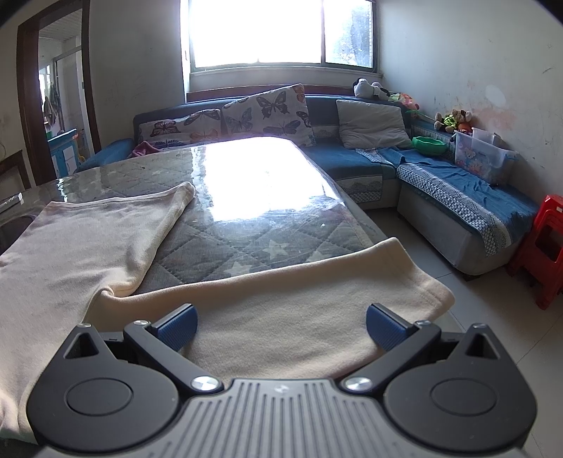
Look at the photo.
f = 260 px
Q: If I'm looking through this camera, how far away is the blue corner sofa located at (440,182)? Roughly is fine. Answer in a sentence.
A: The estimated depth of the blue corner sofa located at (440,182) from the camera is 121 cm.
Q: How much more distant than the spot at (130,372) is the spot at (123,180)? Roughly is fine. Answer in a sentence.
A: Along the depth axis, the spot at (123,180) lies beyond the spot at (130,372) by 36 cm.
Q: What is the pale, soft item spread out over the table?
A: It is a piece of cream-coloured cloth.
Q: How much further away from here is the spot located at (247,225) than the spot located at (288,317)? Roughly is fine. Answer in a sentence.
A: The depth offset of the spot located at (247,225) relative to the spot located at (288,317) is 10 cm.
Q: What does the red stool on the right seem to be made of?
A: It seems to be made of plastic.
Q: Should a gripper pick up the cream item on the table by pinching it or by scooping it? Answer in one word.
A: Pinching
